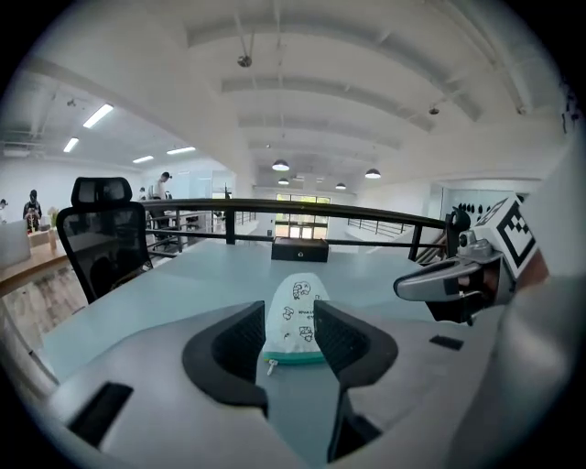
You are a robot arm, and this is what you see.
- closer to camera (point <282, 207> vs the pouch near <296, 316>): pouch near <296, 316>
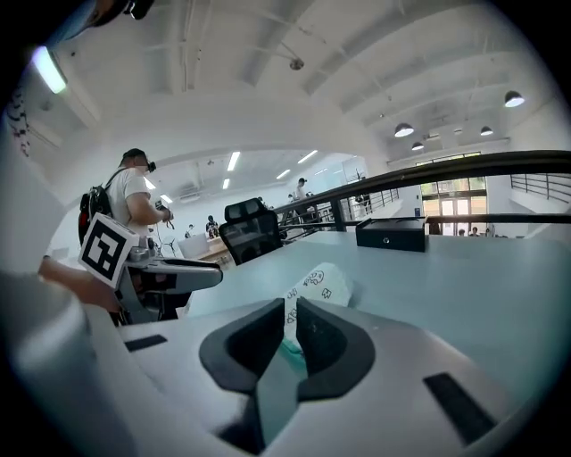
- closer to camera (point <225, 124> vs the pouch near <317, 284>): pouch near <317, 284>
